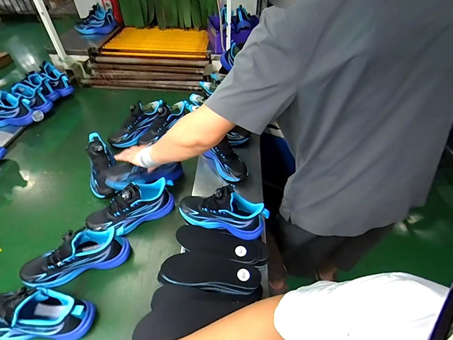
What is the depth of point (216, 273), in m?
0.570
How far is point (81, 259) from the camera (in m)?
0.593
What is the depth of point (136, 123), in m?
0.959
